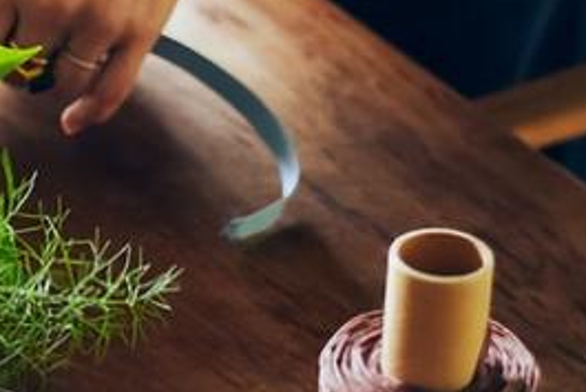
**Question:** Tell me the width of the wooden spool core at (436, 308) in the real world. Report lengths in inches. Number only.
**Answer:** 1.4

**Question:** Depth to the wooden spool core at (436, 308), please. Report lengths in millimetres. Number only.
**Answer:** 1164

